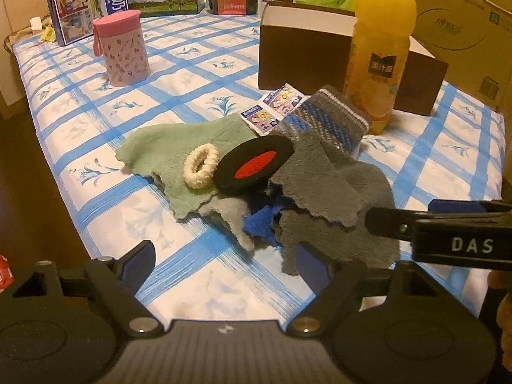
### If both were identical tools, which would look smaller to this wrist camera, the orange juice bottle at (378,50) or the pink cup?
the pink cup

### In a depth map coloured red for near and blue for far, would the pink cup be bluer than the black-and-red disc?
yes

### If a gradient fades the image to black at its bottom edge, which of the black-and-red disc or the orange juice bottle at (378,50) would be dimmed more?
the black-and-red disc

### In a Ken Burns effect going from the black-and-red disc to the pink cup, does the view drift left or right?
left

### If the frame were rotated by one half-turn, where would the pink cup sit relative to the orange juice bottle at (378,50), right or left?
right

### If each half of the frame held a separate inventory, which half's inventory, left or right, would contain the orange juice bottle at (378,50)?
right

